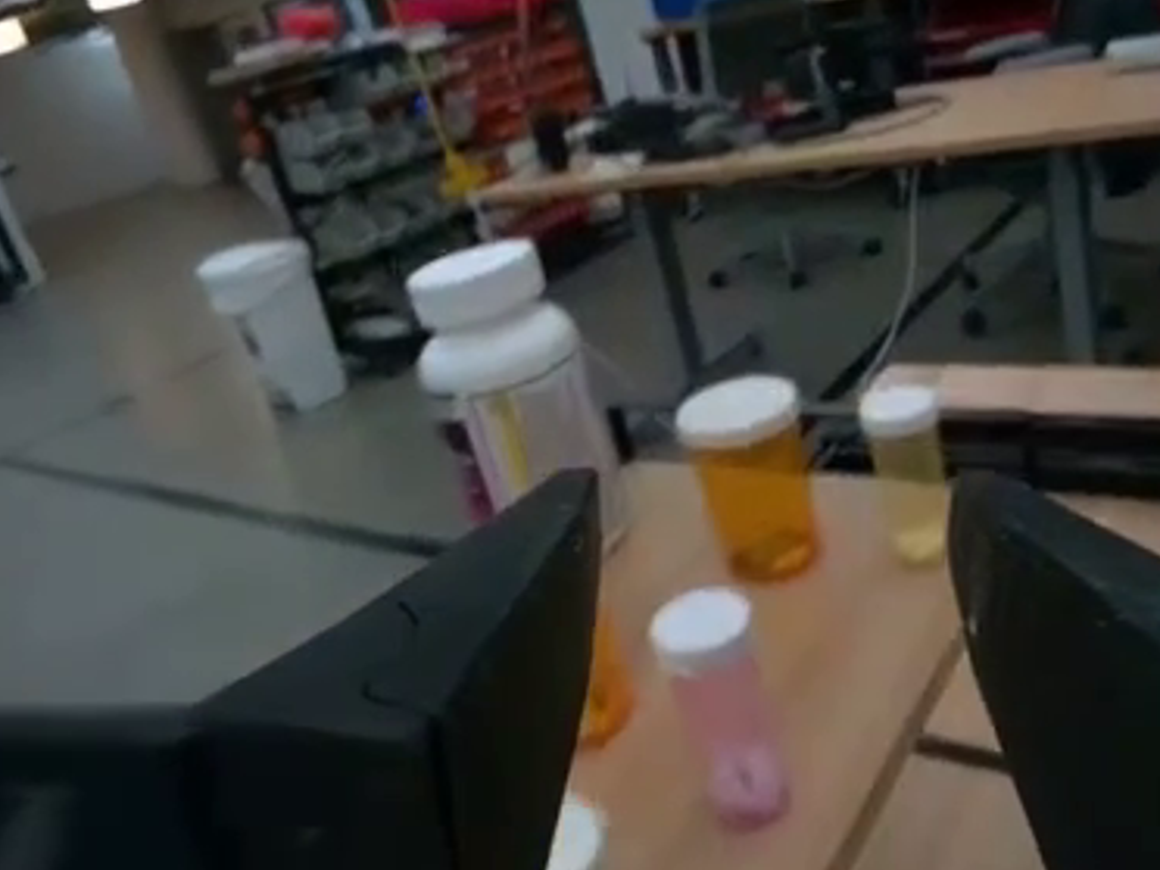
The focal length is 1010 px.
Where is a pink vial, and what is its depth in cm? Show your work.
Position in the image: (700, 631)
Endpoints: (691, 594), (767, 822)
Apparent span = sqrt((767 - 691)^2 + (822 - 594)^2) = 240 px
Actual span: about 6.7 cm
Distance = focal length * actual span / apparent span = 1010 * 6.7 / 240 = 28.2 cm
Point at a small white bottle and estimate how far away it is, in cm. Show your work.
Position in the image: (503, 375)
Endpoints: (441, 428), (587, 382)
Apparent span = sqrt((587 - 441)^2 + (428 - 382)^2) = 153 px
Actual span: about 6.0 cm
Distance = focal length * actual span / apparent span = 1010 * 6.0 / 153 = 39.6 cm
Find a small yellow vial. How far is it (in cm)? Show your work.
Position in the image: (740, 416)
Endpoints: (732, 382), (763, 579)
Apparent span = sqrt((763 - 732)^2 + (579 - 382)^2) = 199 px
Actual span: about 7.5 cm
Distance = focal length * actual span / apparent span = 1010 * 7.5 / 199 = 38.1 cm
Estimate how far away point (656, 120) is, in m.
2.876
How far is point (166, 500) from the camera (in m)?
3.279
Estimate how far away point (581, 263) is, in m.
4.693
